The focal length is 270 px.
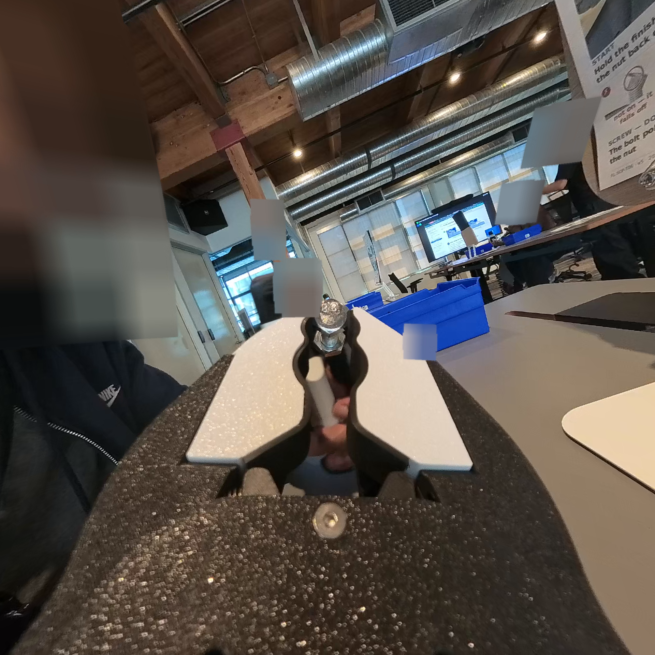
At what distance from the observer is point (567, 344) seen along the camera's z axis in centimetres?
34.6

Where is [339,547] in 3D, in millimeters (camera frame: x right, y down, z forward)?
(2, 37, 47)

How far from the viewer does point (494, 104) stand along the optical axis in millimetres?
4362

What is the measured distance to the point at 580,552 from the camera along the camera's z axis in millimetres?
135

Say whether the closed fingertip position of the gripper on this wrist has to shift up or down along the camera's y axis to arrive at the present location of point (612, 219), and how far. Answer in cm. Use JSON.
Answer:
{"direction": "up", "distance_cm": 64.3}

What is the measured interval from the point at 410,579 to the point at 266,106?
3767mm

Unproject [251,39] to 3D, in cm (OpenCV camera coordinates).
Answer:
(-70.8, -268.3, 256.2)

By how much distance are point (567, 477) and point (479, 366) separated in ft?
0.728

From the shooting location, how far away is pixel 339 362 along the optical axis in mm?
242

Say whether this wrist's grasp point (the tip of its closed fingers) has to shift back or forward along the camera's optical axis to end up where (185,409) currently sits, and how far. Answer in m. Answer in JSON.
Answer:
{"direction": "back", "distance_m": 0.070}

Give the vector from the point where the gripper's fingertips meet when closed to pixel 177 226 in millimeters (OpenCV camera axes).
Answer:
(-2039, -1367, 3591)

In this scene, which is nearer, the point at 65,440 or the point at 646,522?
the point at 646,522

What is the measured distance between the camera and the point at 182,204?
405.5 centimetres

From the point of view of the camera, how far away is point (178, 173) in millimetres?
3114

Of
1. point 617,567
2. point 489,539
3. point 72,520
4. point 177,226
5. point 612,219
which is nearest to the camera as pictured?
point 489,539

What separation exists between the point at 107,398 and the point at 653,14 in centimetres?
60.6

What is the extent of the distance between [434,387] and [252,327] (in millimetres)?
4551

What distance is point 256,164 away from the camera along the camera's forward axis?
155.37 inches

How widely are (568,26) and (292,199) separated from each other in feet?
16.162

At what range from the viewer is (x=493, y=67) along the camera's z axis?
13.234 ft

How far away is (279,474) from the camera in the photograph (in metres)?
0.073

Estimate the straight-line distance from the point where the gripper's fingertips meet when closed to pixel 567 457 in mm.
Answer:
197

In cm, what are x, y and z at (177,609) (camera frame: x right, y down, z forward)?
(-2.2, 4.1, 4.0)

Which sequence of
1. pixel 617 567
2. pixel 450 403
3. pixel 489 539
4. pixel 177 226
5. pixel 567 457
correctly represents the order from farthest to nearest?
1. pixel 177 226
2. pixel 567 457
3. pixel 617 567
4. pixel 450 403
5. pixel 489 539

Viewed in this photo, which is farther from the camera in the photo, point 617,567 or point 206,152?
point 206,152

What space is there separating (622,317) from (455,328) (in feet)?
0.688

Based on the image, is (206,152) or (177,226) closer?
(206,152)
